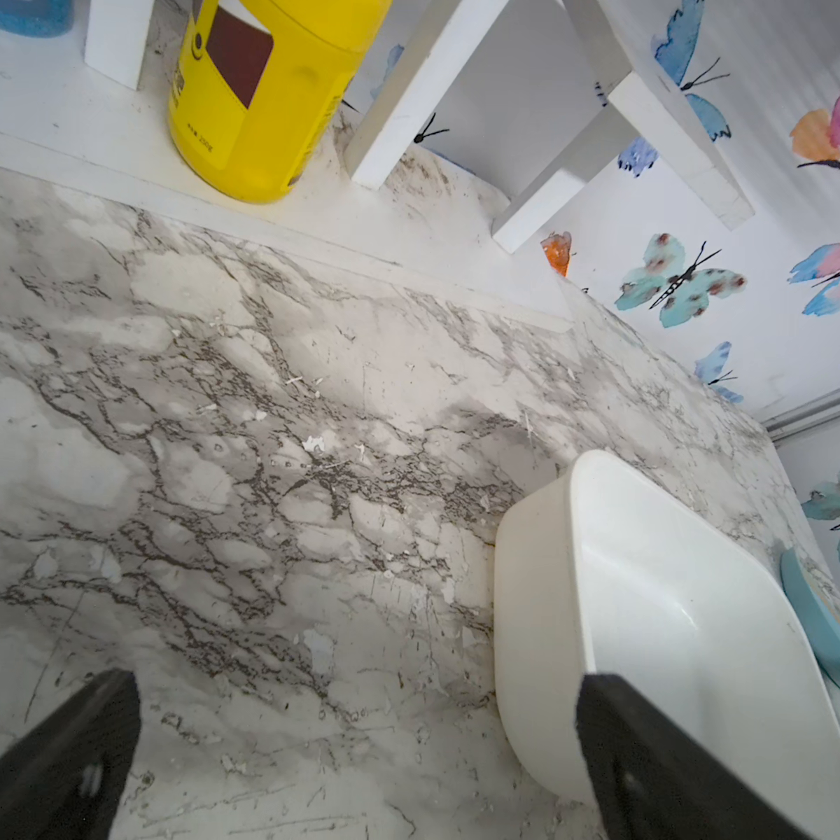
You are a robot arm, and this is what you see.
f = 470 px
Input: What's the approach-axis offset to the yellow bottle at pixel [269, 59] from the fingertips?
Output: 17.4 cm
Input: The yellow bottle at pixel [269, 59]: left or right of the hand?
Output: Left
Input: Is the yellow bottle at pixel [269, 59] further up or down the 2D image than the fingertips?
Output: Up
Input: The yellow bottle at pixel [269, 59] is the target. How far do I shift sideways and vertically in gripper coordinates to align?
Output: 3.6 cm to the left / 12.7 cm up
